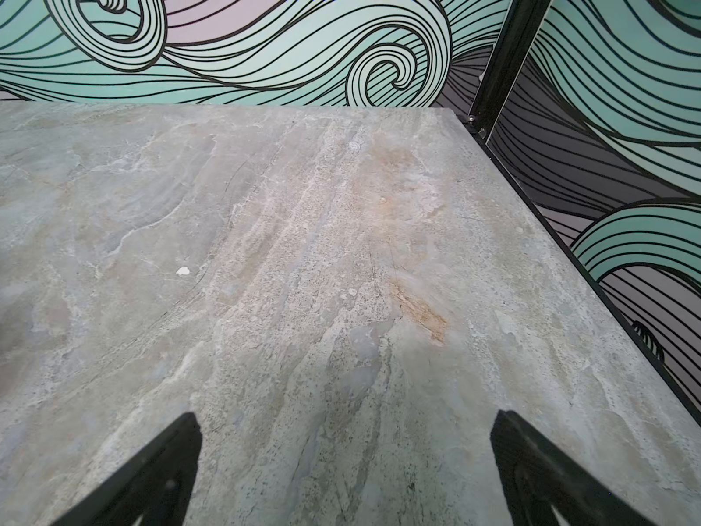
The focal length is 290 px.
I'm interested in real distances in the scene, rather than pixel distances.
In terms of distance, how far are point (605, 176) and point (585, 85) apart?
95mm

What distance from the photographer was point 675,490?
0.159 m

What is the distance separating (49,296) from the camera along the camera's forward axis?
18.9cm

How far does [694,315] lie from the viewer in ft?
0.783

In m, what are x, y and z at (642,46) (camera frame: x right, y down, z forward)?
(0.256, -0.178, 0.259)

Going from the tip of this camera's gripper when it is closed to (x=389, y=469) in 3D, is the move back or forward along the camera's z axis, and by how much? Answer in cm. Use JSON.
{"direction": "forward", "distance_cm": 5.7}

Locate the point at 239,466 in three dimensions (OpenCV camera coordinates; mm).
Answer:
(-54, 94, 146)

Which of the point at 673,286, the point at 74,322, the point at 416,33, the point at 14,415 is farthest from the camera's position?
the point at 416,33

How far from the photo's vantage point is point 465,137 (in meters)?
0.375

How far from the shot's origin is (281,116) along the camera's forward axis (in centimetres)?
36.3

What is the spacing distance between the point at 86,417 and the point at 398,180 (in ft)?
0.944

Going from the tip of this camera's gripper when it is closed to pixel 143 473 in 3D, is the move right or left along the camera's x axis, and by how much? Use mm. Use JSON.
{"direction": "left", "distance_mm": 46}

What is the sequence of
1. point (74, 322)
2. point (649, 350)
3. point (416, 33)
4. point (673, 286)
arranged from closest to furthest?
point (74, 322) < point (649, 350) < point (673, 286) < point (416, 33)

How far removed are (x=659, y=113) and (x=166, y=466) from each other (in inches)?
15.47

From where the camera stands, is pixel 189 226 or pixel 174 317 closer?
pixel 174 317

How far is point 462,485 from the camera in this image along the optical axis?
0.151 metres

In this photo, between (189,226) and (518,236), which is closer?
(189,226)

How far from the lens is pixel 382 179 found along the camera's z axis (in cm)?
30.5

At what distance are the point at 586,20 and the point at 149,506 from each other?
47.2cm

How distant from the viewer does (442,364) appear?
18.9cm

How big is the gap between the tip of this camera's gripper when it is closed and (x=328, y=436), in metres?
0.073

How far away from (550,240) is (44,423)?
14.54 inches

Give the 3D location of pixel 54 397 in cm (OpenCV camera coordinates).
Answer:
(-15.7, 6.6, 15.5)

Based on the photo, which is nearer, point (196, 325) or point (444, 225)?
point (196, 325)

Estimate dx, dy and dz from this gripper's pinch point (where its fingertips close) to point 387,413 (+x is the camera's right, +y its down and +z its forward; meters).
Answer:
(0.023, 0.030, 0.073)

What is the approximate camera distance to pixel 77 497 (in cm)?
13.2

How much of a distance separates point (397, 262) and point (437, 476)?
133 mm
